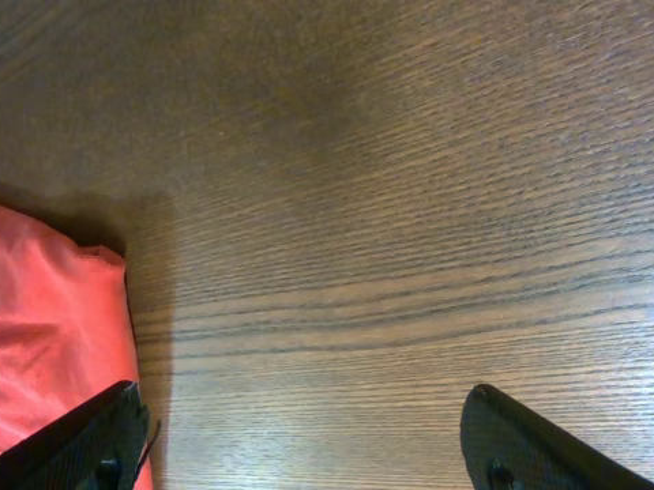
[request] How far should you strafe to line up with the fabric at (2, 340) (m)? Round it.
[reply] left 0.17 meters
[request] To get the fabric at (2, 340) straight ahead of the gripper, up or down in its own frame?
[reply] down
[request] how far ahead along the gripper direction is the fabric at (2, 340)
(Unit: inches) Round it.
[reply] 5 inches
